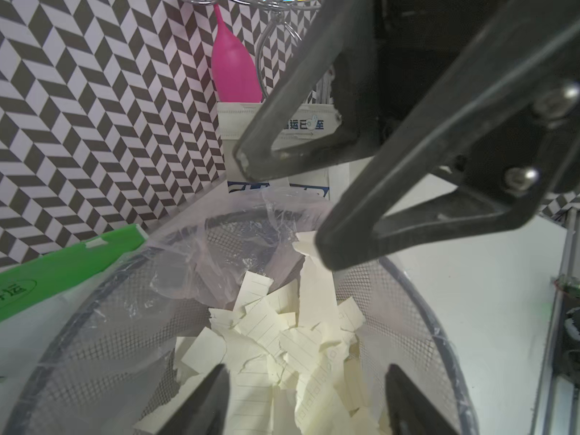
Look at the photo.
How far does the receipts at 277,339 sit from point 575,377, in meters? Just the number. 0.479
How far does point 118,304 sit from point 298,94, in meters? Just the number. 0.177
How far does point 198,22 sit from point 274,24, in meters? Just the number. 0.171
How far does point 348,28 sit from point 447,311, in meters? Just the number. 0.465
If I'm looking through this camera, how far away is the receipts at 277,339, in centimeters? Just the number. 20.0
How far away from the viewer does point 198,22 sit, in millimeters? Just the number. 443
